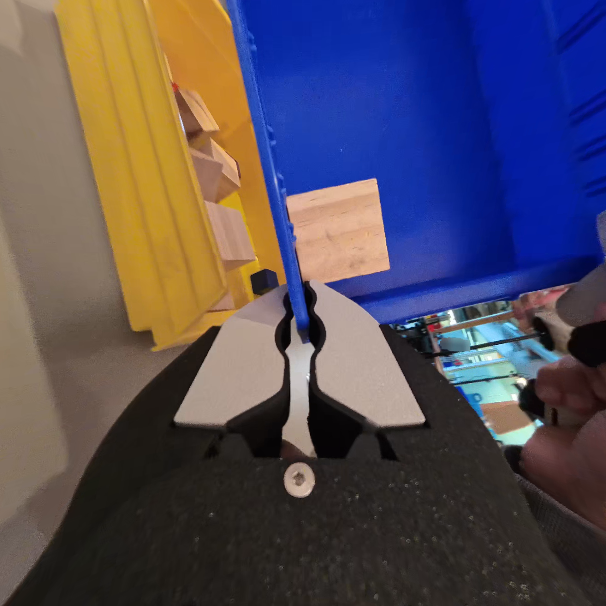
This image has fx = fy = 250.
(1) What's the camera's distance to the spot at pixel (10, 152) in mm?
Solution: Around 150 mm.
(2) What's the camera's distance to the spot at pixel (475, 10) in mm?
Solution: Around 199 mm.
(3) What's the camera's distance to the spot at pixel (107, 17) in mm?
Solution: Around 160 mm.
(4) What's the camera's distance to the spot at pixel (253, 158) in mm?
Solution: Around 347 mm.
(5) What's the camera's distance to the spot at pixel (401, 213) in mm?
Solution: Around 198 mm.
